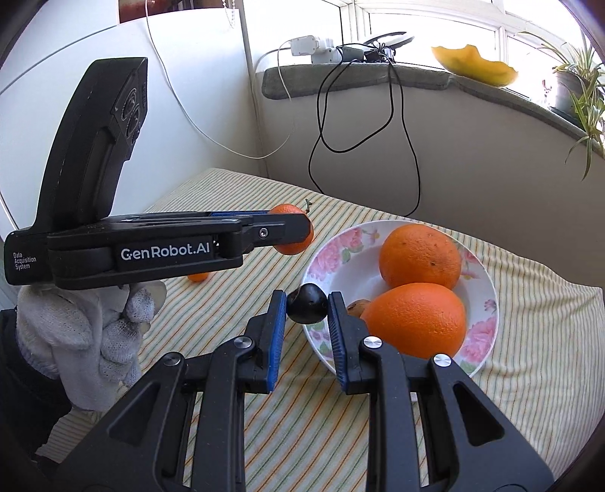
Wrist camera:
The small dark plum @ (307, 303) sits 110 millimetres from the camera.
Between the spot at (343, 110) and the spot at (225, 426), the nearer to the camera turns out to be the spot at (225, 426).
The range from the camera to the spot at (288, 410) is 138 millimetres.
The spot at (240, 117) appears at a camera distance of 510 millimetres.
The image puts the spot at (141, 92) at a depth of 66 millimetres.
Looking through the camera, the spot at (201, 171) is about 479 millimetres away.
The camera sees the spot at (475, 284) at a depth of 169 millimetres.
